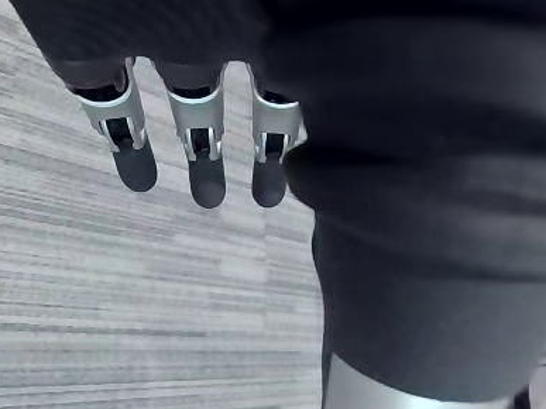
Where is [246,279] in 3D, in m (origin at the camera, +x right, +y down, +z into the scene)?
(-0.051, 0.142, 0.786)

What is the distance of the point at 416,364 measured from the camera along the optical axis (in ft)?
0.224

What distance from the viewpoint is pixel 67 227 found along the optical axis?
61.0 centimetres

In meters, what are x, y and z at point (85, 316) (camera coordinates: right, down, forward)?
(-0.264, 0.158, 0.592)

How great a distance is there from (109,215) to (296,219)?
0.396 metres

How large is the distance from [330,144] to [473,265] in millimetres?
27

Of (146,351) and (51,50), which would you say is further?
(146,351)

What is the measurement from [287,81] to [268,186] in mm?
90

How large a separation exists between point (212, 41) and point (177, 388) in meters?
0.669

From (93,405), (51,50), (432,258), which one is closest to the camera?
(432,258)

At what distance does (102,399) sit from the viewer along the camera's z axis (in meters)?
0.574

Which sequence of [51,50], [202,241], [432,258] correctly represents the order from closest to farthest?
1. [432,258]
2. [51,50]
3. [202,241]

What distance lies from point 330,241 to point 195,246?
0.683 metres

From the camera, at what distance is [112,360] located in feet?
1.962

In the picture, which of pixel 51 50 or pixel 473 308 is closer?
pixel 473 308

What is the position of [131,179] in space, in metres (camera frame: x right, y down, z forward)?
(-0.056, -0.009, 0.173)

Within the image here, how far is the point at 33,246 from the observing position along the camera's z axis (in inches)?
22.70

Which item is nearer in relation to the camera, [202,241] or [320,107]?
[320,107]

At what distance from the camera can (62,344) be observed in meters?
0.563

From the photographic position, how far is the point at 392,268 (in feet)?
0.211

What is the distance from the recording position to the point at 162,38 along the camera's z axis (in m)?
0.080

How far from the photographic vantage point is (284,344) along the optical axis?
0.804 meters

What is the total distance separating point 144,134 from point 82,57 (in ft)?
0.223
